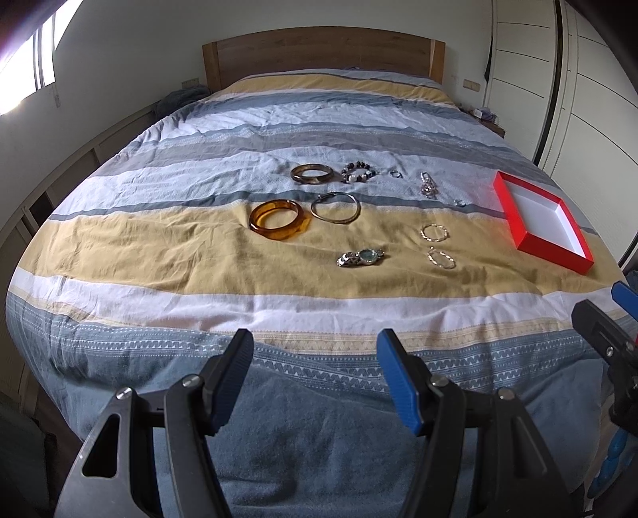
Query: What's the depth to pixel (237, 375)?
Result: Roughly 0.088 m.
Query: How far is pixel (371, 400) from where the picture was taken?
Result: Roughly 0.174 m.
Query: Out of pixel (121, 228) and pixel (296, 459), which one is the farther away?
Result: Pixel (121, 228).
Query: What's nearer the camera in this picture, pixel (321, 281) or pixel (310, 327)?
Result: Pixel (310, 327).
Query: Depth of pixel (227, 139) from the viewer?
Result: Roughly 0.592 m.
